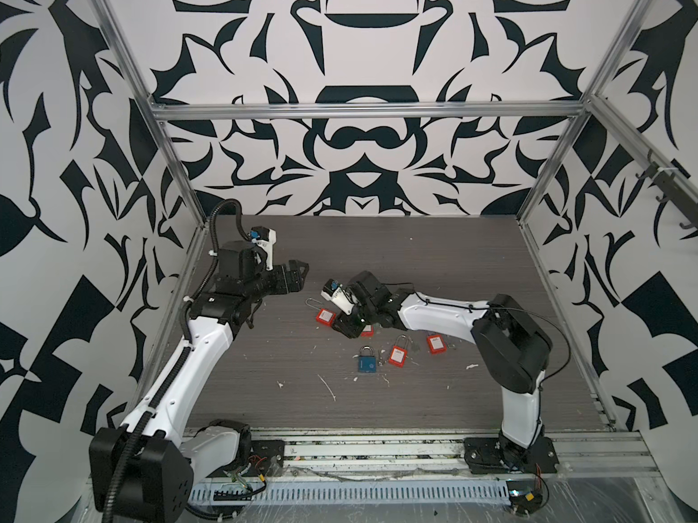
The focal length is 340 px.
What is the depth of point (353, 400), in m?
0.84
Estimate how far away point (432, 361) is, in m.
0.91
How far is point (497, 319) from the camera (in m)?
0.56
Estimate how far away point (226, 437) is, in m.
0.61
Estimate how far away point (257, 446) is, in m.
0.77
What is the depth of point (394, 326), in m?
0.71
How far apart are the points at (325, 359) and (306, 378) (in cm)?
6.7
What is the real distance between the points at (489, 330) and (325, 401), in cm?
49.7
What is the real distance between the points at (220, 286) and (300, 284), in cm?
17.2
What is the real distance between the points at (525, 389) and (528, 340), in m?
0.07
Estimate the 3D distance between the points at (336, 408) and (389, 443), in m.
0.14
